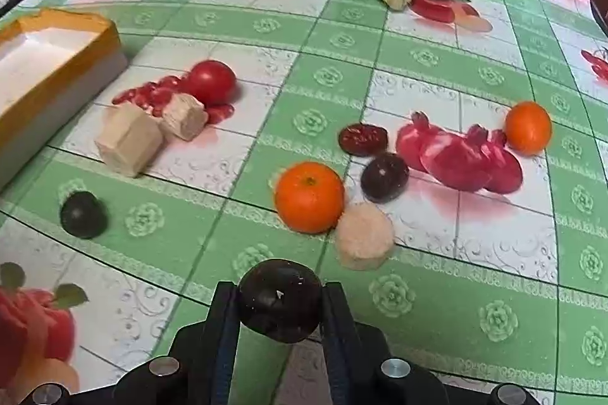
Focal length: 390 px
less depth (the pale round slice at pixel (363, 237) vs the small orange at pixel (527, 127)): the pale round slice
farther one between the big orange at pixel (310, 196) and the tomato at pixel (210, 81): the tomato
sensor-to-dark plum at pixel (279, 302) distance: 11.1 centimetres
the black wrinkly fruit at pixel (82, 214) distance from viewpoint: 18.9 centimetres
true width of the big orange at pixel (310, 196): 3.4 centimetres
